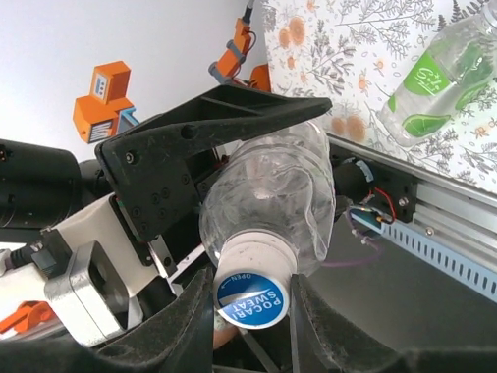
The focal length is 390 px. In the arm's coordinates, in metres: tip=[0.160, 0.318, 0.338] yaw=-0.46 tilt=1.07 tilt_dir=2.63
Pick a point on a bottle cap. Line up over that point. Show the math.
Bottle cap: pixel (255, 257)
Spot straight below the gripper: (294, 260)
Offset right in the image ≈ 0.003 m
Offset up in the image ≈ 0.015 m
Image right, in the arm's axes = (cos(yaw), sin(yaw)) = (cos(-0.46), sin(-0.46)) = (0.896, -0.444)
Image up, in the arm's axes = (-sin(yaw), cos(yaw)) = (0.444, 0.896)
Move = offset right × image right + offset up × image up = 0.003 × (0.896, -0.444) + 0.015 × (0.444, 0.896) = (0.009, 0.012) m
Target = tip + move = (0.160, 0.318) + (0.009, 0.012) = (0.169, 0.330) m
Distance to move = √(0.009² + 0.012²) = 0.015 m
Already lined up (within 0.02 m)? 0.015 < 0.02, so yes
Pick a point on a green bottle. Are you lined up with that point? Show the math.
Green bottle: pixel (444, 77)
Spot straight below the gripper: (294, 260)
Offset right in the image ≈ -0.133 m (measured parallel to the ground, though from here the point appears right of the landing spot)
Offset up in the image ≈ -0.036 m (measured parallel to the ground, though from here the point appears above the landing spot)
Image right, in the arm's axes = (cos(yaw), sin(yaw)) = (cos(-0.46), sin(-0.46)) = (0.896, -0.444)
Image up, in the arm's axes = (-sin(yaw), cos(yaw)) = (0.444, 0.896)
Move = offset right × image right + offset up × image up = -0.133 × (0.896, -0.444) + (-0.036) × (0.444, 0.896) = (-0.135, 0.027) m
Target = tip + move = (0.160, 0.318) + (-0.135, 0.027) = (0.025, 0.345) m
Distance to move = √((-0.135)² + 0.027²) = 0.138 m
Lined up (within 0.02 m)? 0.138 ≥ 0.02, so no
